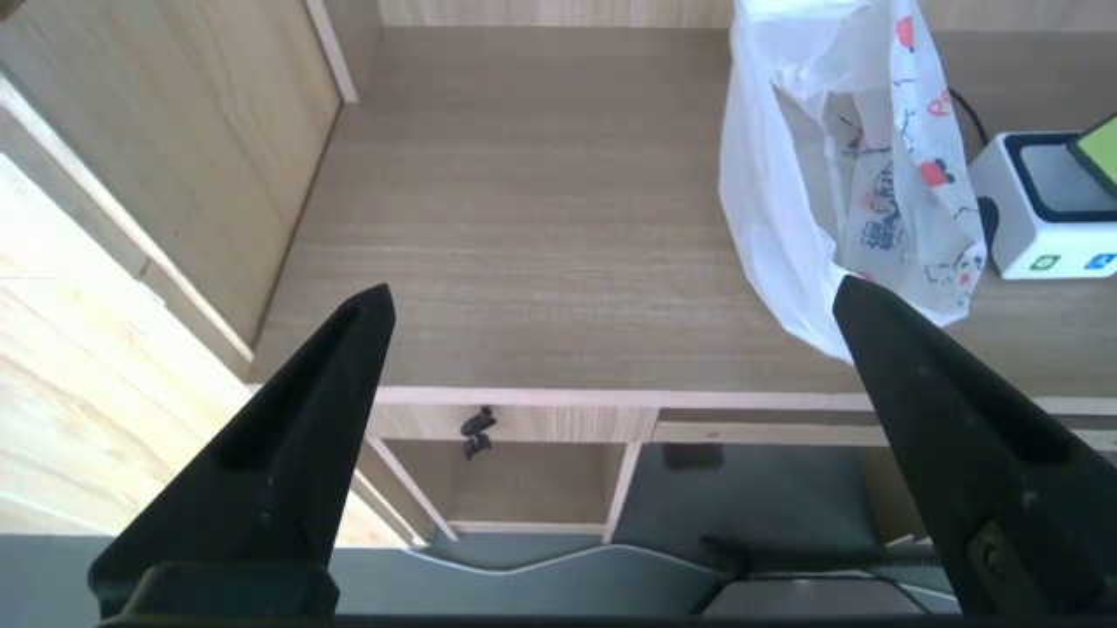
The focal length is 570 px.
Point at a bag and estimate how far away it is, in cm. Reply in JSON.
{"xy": [838, 194], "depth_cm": 52.0}
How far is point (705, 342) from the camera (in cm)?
43.8
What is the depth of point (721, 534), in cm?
103.9
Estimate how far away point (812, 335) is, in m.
0.40
